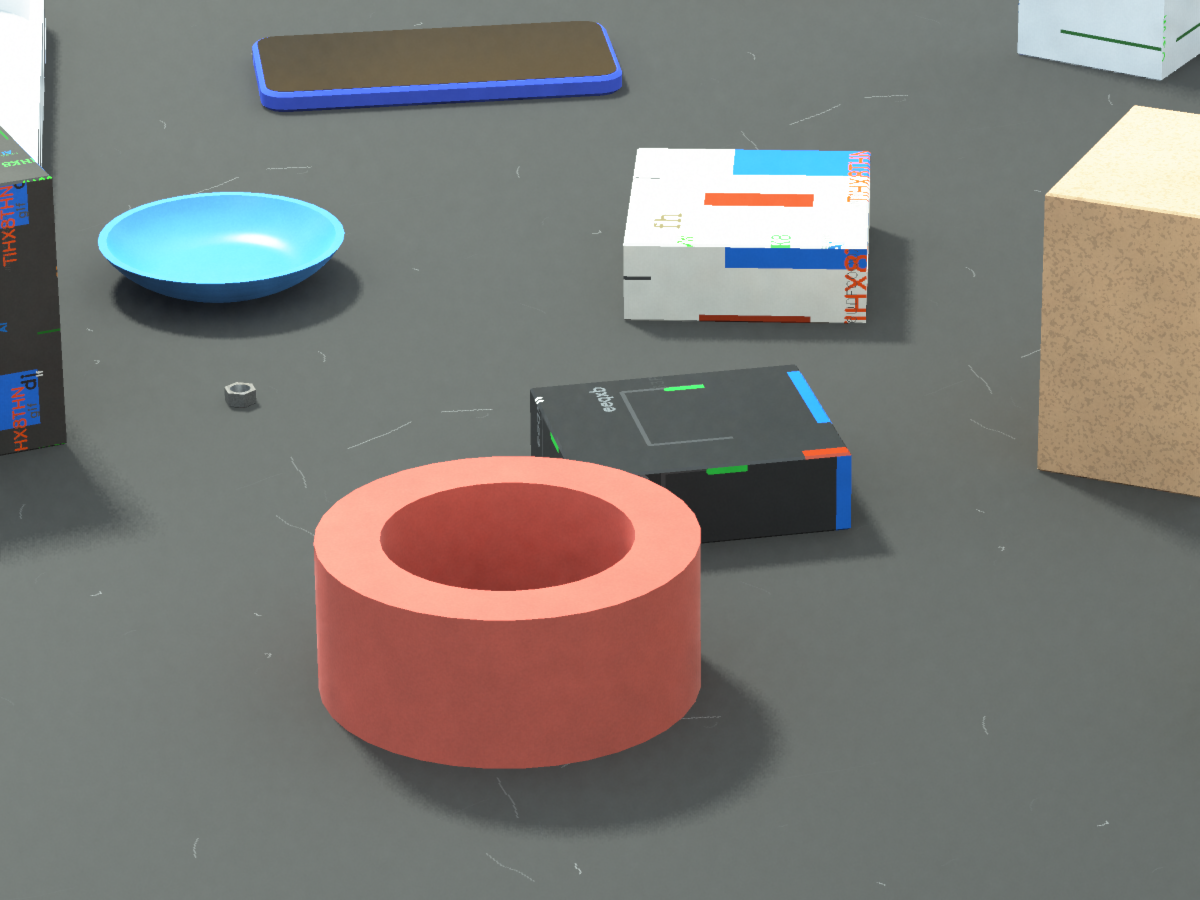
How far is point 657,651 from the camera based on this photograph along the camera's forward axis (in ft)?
5.03

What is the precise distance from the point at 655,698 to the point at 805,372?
0.28 meters

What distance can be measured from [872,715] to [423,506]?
151 mm

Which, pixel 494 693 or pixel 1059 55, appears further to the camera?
pixel 1059 55

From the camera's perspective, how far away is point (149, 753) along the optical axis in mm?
1537

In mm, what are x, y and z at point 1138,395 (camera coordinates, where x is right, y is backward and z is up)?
(173, -1688, 18)

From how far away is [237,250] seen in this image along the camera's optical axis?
1.89 meters

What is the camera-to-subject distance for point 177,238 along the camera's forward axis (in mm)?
1890

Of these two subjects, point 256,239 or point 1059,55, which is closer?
point 256,239

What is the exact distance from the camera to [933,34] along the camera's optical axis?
6.893ft

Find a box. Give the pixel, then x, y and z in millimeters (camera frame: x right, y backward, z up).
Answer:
(748, 236), at (52, -1826, 74)

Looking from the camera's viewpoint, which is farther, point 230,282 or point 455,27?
point 455,27

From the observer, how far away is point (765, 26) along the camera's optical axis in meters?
2.11

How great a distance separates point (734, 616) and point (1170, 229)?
0.622 ft

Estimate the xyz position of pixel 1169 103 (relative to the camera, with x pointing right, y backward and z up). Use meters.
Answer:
(0.220, -2.027, 0.134)

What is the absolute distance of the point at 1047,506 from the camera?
168.9cm

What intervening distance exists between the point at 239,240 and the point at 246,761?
399 mm

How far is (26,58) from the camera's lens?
2.08 metres
